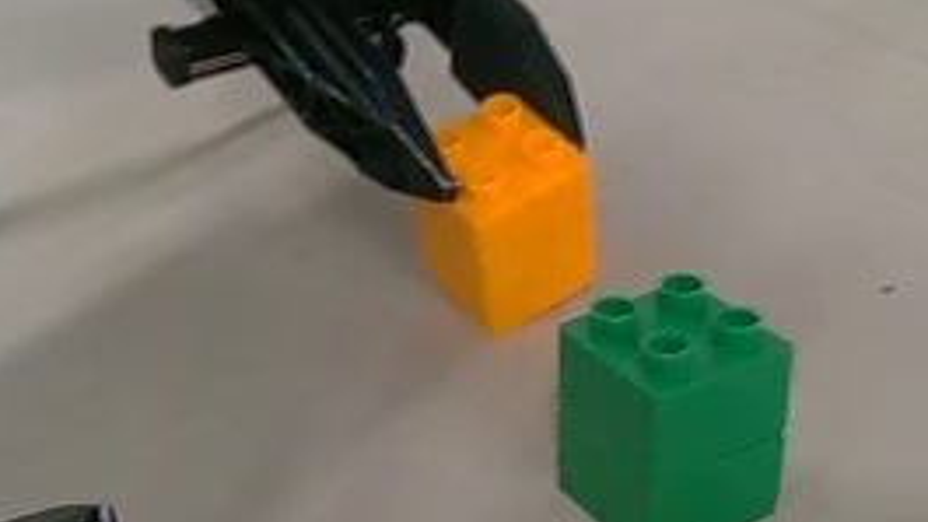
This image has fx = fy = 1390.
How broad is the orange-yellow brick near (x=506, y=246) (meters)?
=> 0.045m, roughly.
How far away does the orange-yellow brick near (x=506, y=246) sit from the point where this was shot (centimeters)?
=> Estimated at 30.8cm.
